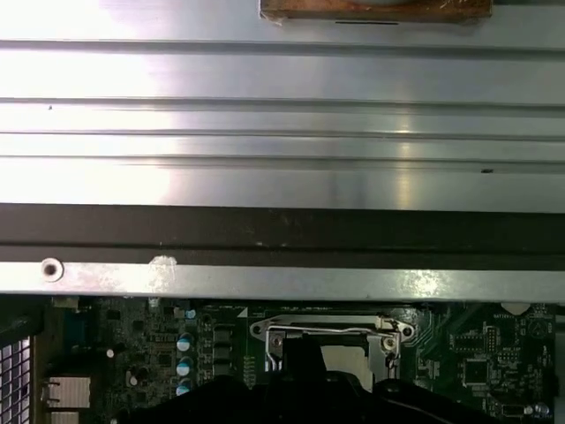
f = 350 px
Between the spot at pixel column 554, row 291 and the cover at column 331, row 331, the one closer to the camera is the spot at pixel column 554, row 291.
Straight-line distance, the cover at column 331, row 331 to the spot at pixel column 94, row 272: 17.1 cm.
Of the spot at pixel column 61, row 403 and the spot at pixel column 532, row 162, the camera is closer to the spot at pixel column 61, row 403.
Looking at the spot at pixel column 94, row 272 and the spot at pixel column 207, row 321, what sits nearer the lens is the spot at pixel column 94, row 272.
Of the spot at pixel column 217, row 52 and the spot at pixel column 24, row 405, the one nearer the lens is the spot at pixel column 24, row 405.
